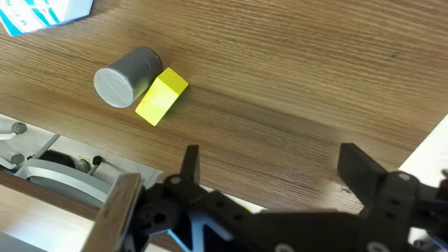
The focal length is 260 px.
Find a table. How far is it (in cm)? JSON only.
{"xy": [315, 70], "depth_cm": 24.3}
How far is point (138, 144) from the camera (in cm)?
36.1
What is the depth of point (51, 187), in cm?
93.7
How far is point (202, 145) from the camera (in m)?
0.331
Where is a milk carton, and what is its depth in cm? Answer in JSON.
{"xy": [45, 15], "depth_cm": 24.3}
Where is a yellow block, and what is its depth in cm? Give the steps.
Pixel: (161, 99)
Edge pixels: (143, 118), (178, 74)
Size in pixels = √((178 - 143)² + (118 - 74)²) = 56 px
Actual size ≈ 6.4 cm
Depth = focal length × actual size / size in pixels = 260 × 6.4 / 56 = 29.7 cm
